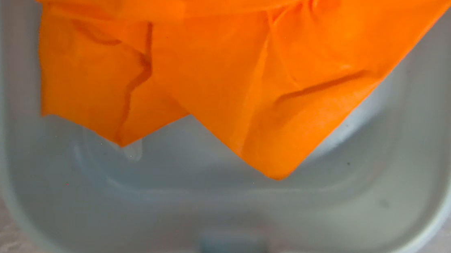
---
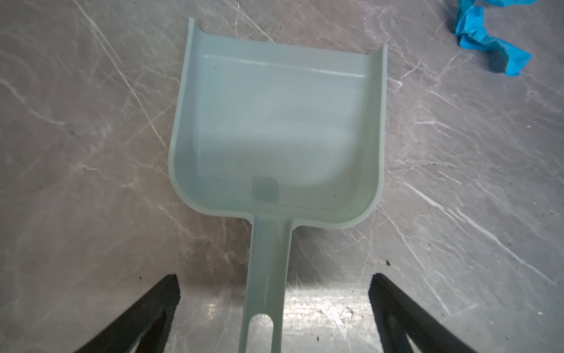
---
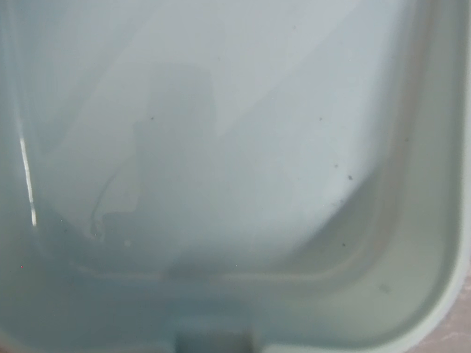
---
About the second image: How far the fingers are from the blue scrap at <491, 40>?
I estimate 8.0 inches.

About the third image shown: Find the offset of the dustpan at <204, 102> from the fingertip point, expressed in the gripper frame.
The fingertips need to go 0.1 inches left, 2.4 inches up and 0.9 inches forward.

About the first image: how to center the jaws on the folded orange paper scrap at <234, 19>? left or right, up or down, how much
Approximately 0.0 inches right and 2.8 inches up.

